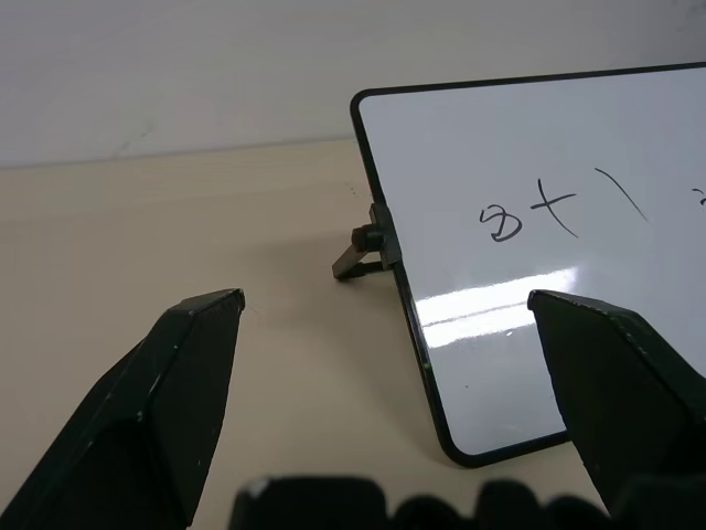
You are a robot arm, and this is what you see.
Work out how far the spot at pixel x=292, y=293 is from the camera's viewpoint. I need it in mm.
about 315 millimeters
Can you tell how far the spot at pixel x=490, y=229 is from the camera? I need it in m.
about 0.228 meters
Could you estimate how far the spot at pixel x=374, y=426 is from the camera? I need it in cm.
about 21.0 centimeters
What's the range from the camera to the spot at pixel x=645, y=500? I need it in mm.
about 51 millimeters
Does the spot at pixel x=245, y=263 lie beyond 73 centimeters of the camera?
no
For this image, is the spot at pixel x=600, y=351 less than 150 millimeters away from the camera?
yes
